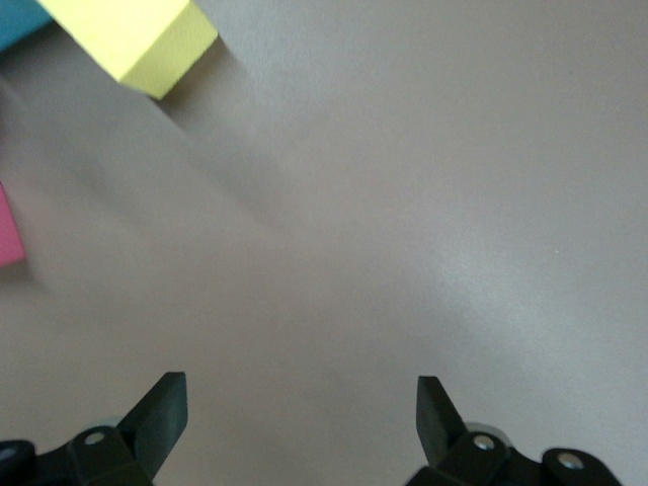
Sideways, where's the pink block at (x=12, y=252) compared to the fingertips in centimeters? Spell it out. left by twenty-two centimetres
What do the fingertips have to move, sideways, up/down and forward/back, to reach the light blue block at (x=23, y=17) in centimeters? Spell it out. left by eighteen centimetres, up by twenty centimetres and forward by ten centimetres
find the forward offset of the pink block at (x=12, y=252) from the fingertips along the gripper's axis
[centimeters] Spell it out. twelve centimetres
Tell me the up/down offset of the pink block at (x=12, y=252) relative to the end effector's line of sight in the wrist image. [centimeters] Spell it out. up by five centimetres
